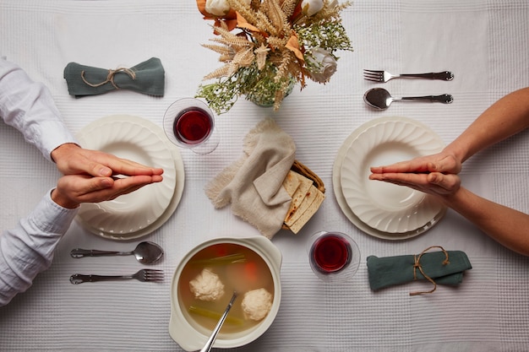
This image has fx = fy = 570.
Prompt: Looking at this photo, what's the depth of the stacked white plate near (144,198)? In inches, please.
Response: 46.4 inches

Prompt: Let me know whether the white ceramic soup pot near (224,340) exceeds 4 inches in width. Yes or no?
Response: Yes

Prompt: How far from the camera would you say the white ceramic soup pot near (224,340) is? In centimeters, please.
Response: 110.7 centimeters

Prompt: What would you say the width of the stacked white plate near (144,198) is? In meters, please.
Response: 0.254 meters

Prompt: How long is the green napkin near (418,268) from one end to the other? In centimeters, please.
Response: 21.8 centimeters

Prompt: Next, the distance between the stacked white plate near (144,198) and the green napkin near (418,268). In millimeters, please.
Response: 593 millimeters

